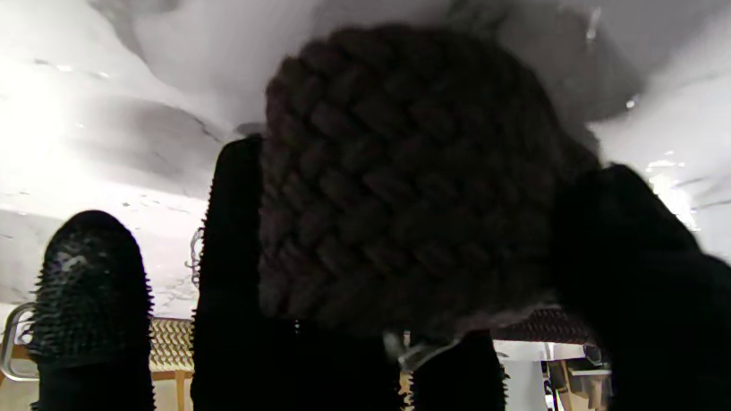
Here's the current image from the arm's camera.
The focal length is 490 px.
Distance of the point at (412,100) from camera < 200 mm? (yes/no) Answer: Yes
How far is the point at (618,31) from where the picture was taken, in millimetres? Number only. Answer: 84
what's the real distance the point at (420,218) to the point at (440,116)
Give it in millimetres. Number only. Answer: 15
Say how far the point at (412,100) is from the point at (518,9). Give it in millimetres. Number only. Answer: 21
